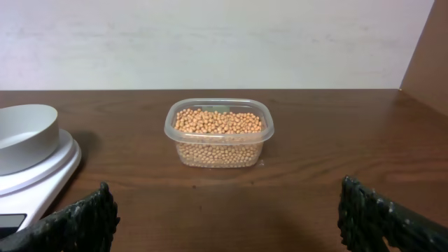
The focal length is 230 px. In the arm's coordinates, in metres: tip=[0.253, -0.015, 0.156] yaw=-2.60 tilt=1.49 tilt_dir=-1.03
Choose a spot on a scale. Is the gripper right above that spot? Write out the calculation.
Scale: at (30, 186)
Spot straight below the gripper: below the picture
Gap right in the picture ≈ -0.233 m
Gap up in the picture ≈ 0.136 m
Picture right, in the arm's axes = (cos(yaw), sin(yaw)) = (cos(-2.60), sin(-2.60)) = (-0.857, -0.516)
Picture up, in the arm's axes = (-sin(yaw), cos(yaw)) = (0.516, -0.857)
Move = gap right × picture right + gap up × picture up = -0.233 × (-0.857, -0.516) + 0.136 × (0.516, -0.857) = (0.270, 0.004) m
New position = tip + move = (0.253, -0.015) + (0.270, 0.004) = (0.523, -0.011) m
Length of the move = √(0.270² + 0.004²) = 0.270 m
Lined up (within 0.02 m)? 0.270 ≥ 0.02, so no
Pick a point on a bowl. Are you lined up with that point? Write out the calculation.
Bowl: at (29, 121)
Spot straight below the gripper: below the picture
Gap right in the picture ≈ -0.279 m
Gap up in the picture ≈ 0.217 m
Picture right, in the arm's axes = (cos(yaw), sin(yaw)) = (cos(-2.60), sin(-2.60)) = (-0.857, -0.516)
Picture up, in the arm's axes = (-sin(yaw), cos(yaw)) = (0.516, -0.857)
Move = gap right × picture right + gap up × picture up = -0.279 × (-0.857, -0.516) + 0.217 × (0.516, -0.857) = (0.351, -0.042) m
New position = tip + move = (0.253, -0.015) + (0.351, -0.042) = (0.604, -0.057) m
Length of the move = √(0.351² + (-0.042)²) = 0.354 m
Lined up (within 0.02 m)? 0.354 ≥ 0.02, so no
